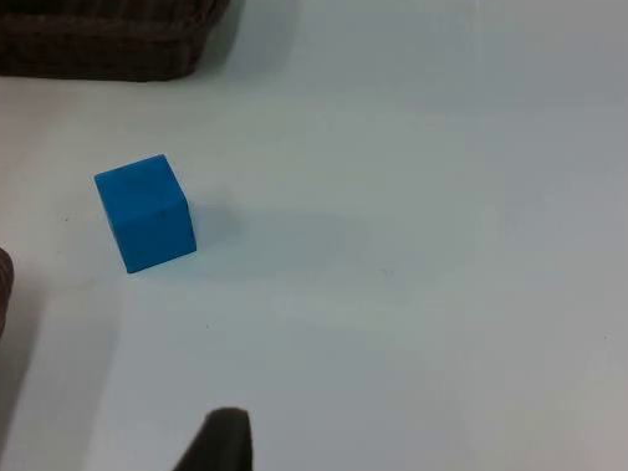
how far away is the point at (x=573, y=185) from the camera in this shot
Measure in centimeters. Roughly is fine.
55 centimeters.
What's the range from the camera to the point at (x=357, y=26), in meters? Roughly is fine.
0.68 meters.
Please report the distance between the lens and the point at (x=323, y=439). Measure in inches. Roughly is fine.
16 inches.
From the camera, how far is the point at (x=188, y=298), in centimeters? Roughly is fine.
48 centimeters.
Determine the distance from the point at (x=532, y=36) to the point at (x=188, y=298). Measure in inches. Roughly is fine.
15 inches.
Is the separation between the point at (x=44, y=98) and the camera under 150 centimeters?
Yes.
